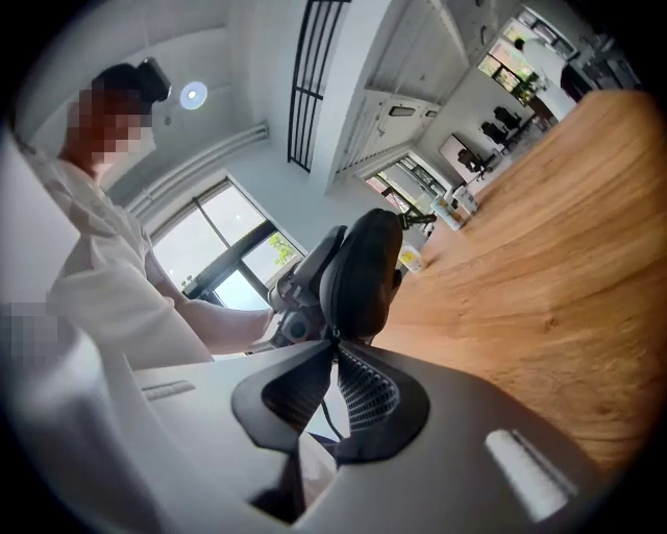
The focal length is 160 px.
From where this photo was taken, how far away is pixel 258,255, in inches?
From the viewpoint of this photo, pixel 258,255 is 115.2 inches away.
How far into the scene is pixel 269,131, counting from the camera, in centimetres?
The z-distance from the camera to pixel 269,131 is 293.6 centimetres.
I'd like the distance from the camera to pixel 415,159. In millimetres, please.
Relative to the camera, pixel 415,159 sits at a depth of 4606 millimetres.
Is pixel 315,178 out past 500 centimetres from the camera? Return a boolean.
false
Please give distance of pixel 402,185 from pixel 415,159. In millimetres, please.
A string stretched from pixel 402,185 to pixel 415,159 would measure 1691 millimetres.
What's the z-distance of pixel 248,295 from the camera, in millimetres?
Pixel 248,295 appears at a camera distance of 2607 millimetres.
